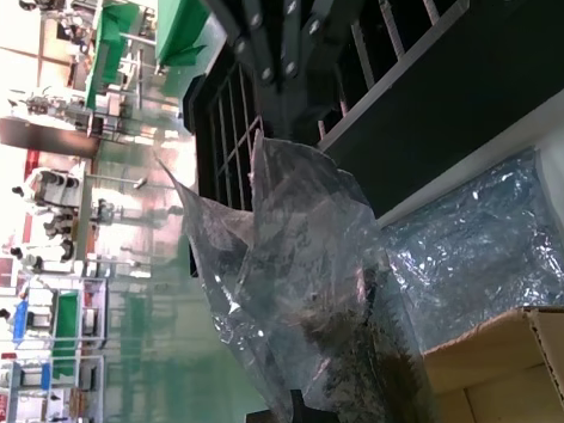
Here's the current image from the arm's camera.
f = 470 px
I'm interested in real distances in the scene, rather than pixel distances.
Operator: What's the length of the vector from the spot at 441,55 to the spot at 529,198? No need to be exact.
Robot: 16 centimetres
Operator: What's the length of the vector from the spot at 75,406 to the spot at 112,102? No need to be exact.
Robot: 408 centimetres
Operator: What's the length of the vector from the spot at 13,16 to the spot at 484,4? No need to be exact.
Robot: 832 centimetres
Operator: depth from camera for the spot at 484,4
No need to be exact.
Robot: 31 centimetres
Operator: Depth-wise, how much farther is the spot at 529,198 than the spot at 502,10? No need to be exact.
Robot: 10 centimetres
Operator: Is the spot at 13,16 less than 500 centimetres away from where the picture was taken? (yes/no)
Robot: no
